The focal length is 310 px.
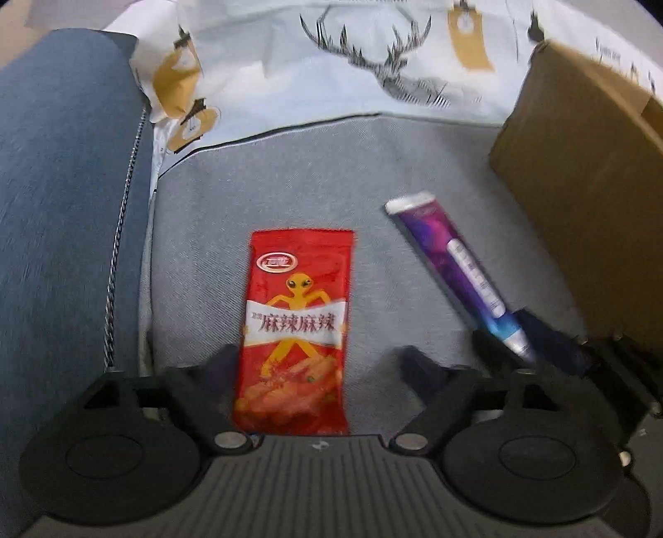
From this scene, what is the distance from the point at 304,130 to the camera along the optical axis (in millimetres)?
233

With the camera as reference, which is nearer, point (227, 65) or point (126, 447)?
point (126, 447)

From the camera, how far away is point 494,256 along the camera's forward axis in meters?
0.180

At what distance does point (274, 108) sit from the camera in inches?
9.98

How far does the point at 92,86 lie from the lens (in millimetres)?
132

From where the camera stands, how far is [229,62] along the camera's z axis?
287 millimetres

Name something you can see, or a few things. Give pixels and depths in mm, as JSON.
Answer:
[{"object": "red snack packet", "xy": [296, 327], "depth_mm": 157}]

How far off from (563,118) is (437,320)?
6.64 inches

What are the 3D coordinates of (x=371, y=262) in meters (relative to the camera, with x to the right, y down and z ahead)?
(0.028, -0.009, 0.177)

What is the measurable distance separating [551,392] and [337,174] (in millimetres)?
187

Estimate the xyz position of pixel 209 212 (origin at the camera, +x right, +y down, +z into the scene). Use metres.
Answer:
(-0.078, -0.044, 0.200)

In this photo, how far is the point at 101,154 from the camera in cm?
14.8

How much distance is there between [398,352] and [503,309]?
0.239 ft

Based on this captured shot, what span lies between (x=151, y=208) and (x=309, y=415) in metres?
0.200

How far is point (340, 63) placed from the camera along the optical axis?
0.309 meters

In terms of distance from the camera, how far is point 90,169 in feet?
0.435

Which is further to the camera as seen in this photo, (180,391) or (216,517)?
(180,391)

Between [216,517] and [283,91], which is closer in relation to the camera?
[216,517]
